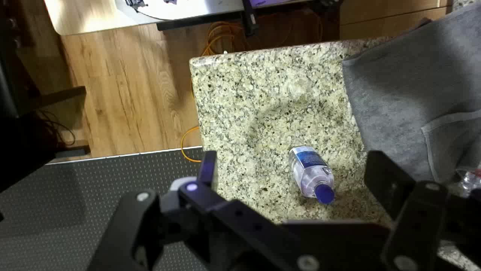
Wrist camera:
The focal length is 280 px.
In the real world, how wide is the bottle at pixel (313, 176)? 0.069 m wide.
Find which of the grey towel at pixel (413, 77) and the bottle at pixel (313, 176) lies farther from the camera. I'd go with the grey towel.
